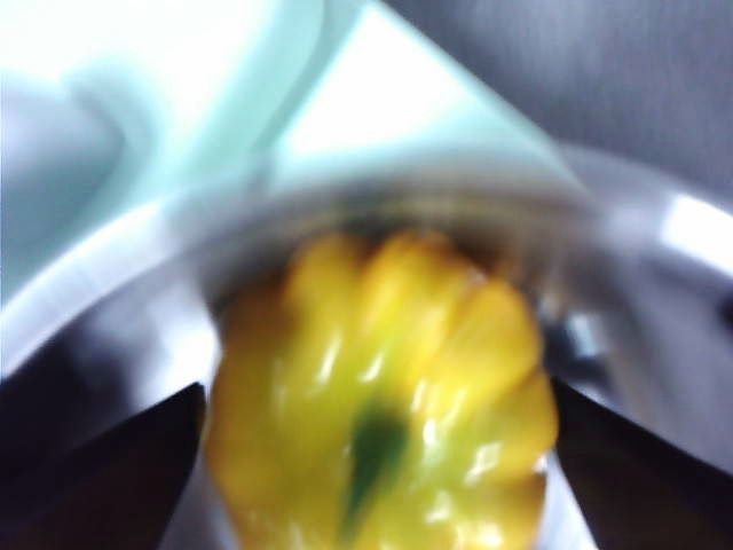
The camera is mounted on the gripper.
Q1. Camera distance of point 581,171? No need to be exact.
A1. around 19 cm

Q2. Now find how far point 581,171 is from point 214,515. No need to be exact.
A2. around 17 cm

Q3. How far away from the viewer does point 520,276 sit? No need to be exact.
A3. around 14 cm

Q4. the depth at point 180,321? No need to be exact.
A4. around 13 cm

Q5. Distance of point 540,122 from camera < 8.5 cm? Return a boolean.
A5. false

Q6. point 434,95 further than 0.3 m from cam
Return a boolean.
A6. false

